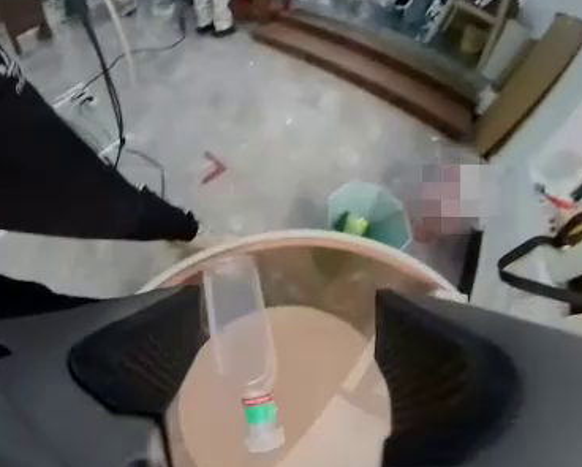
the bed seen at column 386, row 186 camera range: not found
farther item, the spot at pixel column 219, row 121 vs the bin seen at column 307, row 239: the spot at pixel column 219, row 121
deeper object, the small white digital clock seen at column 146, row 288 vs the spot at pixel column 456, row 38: no small white digital clock visible
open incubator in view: no
